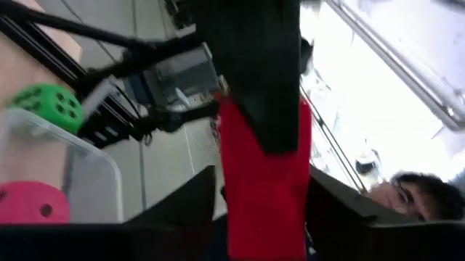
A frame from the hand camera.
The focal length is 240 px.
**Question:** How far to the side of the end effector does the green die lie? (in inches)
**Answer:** Left by 13.0 in

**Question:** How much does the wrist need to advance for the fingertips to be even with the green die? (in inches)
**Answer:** 11.5 in

